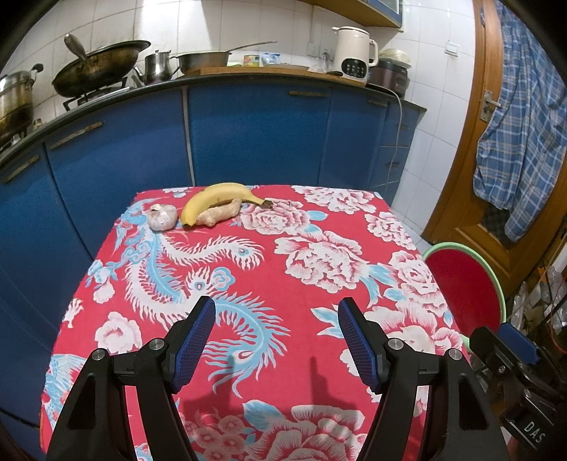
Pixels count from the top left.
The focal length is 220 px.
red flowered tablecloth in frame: true
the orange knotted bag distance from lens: not in frame
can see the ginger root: true
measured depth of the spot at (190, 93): 0.404 m
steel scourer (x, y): steel scourer not found
